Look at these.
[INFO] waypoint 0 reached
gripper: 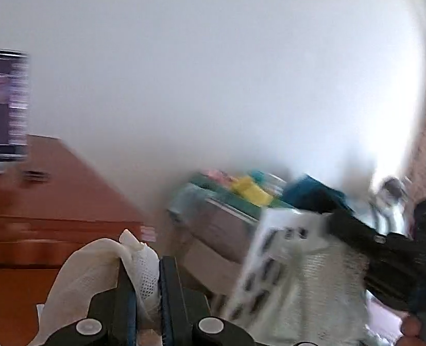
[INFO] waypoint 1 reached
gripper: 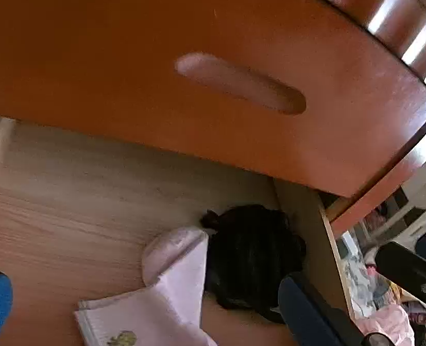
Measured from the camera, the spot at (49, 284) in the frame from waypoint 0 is 31 centimeters away.
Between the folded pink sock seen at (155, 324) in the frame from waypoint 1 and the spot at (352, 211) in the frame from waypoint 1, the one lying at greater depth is the spot at (352, 211) in the frame from waypoint 1.
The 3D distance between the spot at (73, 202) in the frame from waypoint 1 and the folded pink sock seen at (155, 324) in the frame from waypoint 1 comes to 14 centimeters.
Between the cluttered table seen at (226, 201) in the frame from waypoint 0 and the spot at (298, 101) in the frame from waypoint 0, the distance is 58 centimeters.
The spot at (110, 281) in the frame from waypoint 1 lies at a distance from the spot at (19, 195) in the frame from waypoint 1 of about 11 centimeters.
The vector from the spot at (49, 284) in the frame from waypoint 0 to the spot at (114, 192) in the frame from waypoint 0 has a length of 16 centimeters.
